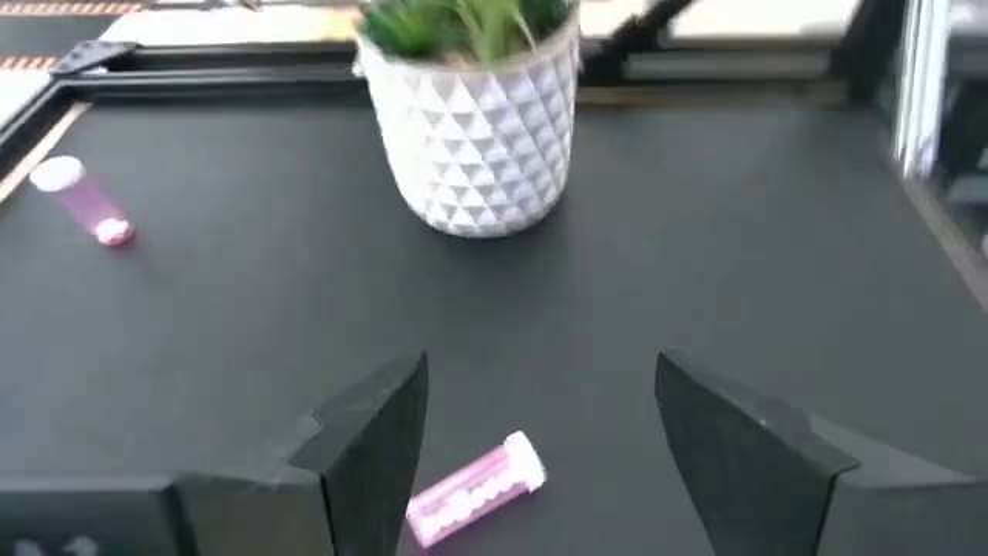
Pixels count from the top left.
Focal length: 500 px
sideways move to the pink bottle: Left by 1 in.
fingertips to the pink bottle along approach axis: 4 in.
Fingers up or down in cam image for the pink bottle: Down.
